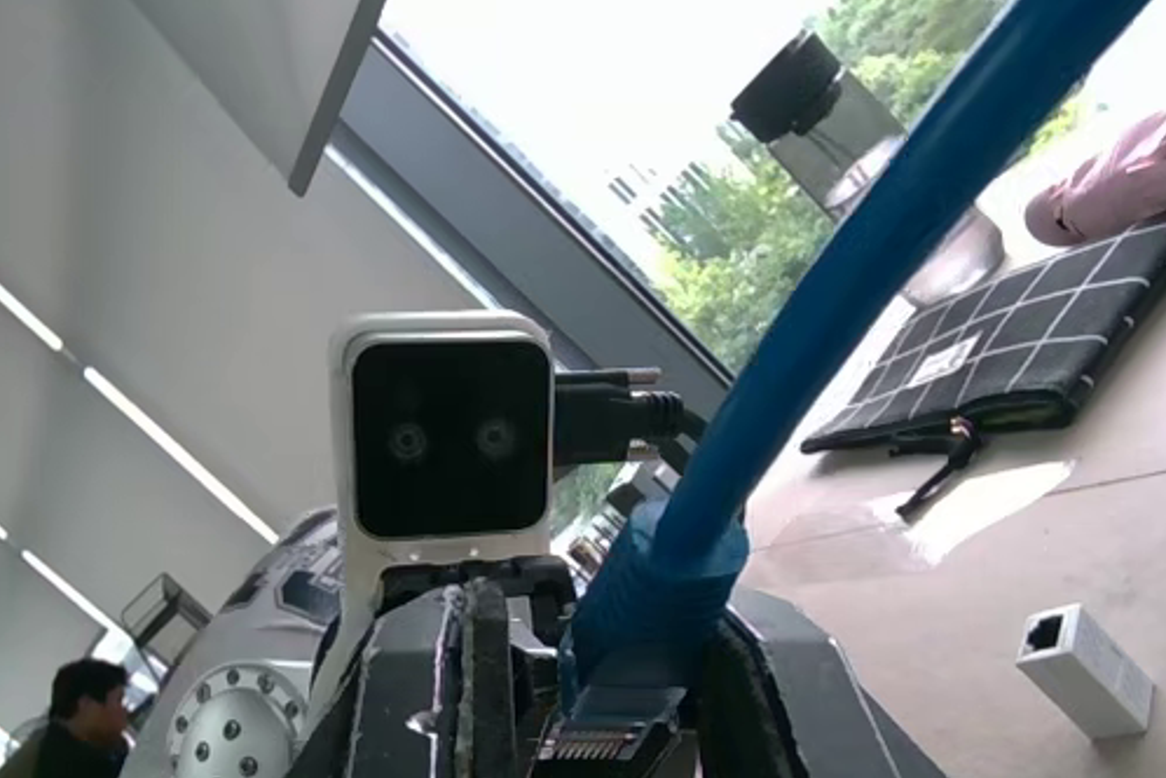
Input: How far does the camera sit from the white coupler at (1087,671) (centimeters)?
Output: Roughly 25.5 cm
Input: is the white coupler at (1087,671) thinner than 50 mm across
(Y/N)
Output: Y
